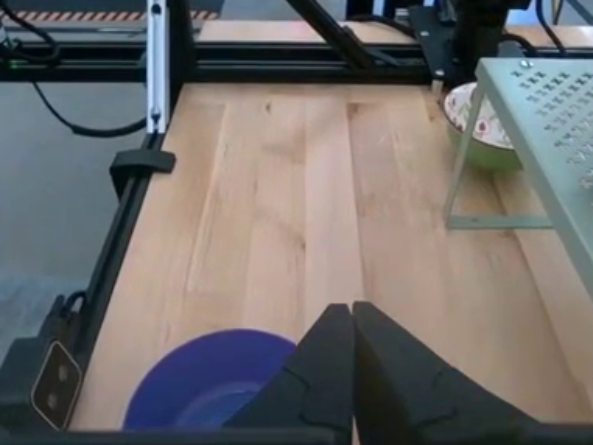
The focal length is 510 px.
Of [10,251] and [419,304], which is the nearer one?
[419,304]

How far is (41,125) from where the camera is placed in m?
2.101

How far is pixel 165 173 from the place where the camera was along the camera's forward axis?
0.499m

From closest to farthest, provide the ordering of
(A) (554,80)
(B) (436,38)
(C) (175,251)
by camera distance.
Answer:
(A) (554,80) < (C) (175,251) < (B) (436,38)

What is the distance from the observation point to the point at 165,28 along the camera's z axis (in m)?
0.553

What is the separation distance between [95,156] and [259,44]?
1458 mm

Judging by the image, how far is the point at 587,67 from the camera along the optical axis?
34.0 centimetres

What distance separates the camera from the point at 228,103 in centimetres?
59.2

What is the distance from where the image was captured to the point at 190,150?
0.527 meters

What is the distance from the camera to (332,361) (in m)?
0.075

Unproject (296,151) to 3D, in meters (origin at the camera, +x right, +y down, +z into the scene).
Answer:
(0.000, -0.073, 0.524)

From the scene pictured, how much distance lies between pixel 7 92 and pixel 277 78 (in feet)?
7.045

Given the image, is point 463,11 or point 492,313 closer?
point 492,313

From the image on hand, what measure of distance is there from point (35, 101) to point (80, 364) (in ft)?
7.322

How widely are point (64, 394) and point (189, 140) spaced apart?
303 mm

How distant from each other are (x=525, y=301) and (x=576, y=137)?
153 mm

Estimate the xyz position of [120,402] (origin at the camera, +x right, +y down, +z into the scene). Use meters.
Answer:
(-0.115, 0.117, 0.325)

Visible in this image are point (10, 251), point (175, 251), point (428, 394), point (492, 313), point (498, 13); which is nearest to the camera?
point (428, 394)

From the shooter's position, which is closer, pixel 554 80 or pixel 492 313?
pixel 554 80

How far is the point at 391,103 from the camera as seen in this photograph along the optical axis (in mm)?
595

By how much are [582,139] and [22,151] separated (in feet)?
6.873

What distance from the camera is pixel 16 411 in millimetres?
277

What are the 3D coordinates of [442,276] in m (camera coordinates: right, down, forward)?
(0.118, 0.043, 0.404)
